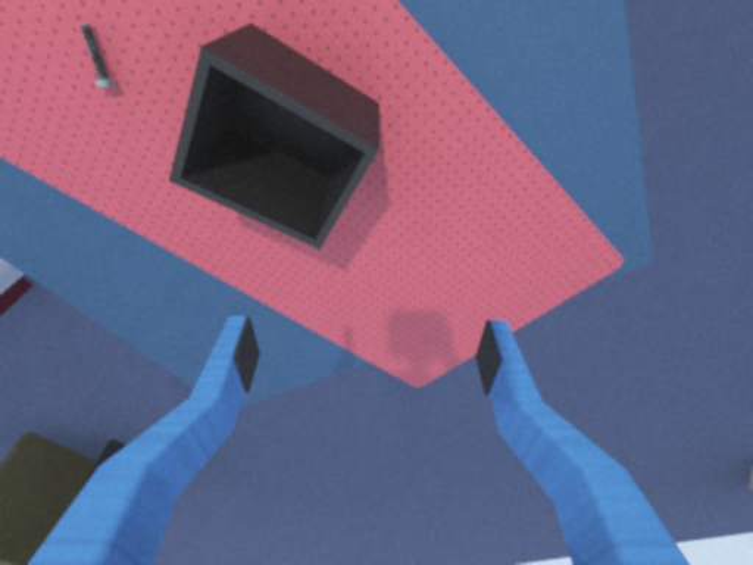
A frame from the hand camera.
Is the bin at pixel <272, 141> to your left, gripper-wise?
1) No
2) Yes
2

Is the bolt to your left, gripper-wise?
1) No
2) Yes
2

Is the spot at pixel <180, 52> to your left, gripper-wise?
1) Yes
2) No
1

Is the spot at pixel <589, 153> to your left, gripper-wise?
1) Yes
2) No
2

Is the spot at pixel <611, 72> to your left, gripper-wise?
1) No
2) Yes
1

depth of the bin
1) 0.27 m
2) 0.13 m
1

